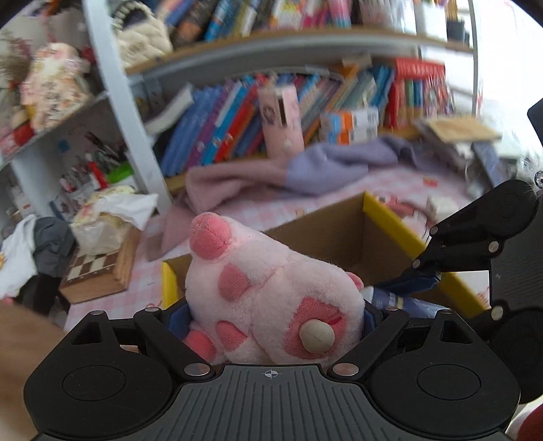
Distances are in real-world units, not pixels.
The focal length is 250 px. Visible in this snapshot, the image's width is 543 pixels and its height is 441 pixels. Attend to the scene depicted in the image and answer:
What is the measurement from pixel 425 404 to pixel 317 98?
0.633 m

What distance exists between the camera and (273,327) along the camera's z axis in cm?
9.9

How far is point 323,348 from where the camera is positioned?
9.4cm

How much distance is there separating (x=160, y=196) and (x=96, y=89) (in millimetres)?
300

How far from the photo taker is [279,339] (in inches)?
3.86

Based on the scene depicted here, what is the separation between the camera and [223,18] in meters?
0.385

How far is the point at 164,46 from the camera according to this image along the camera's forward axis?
0.354 metres

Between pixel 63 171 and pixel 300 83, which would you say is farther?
pixel 63 171

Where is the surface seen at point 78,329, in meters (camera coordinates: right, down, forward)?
(-0.071, 0.035, 0.068)

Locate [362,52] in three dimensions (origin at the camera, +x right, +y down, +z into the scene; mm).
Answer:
(268, -545, 580)

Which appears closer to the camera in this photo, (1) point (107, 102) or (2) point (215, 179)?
(2) point (215, 179)

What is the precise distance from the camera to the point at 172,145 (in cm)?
53.9

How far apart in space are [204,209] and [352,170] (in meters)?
0.304

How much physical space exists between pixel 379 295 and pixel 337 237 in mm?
130

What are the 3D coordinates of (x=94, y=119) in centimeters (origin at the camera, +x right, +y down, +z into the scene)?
(-55.3, -35.5, 58.1)

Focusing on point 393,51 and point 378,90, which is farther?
point 393,51

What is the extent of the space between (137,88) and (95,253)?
42.7 centimetres

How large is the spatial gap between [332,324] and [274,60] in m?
0.705

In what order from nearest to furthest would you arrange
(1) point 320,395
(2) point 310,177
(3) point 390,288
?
(1) point 320,395, (3) point 390,288, (2) point 310,177

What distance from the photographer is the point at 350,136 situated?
55.7 cm

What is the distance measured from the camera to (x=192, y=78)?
592 mm

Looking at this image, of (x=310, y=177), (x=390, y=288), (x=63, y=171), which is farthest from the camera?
(x=63, y=171)

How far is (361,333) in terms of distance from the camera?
0.102 meters
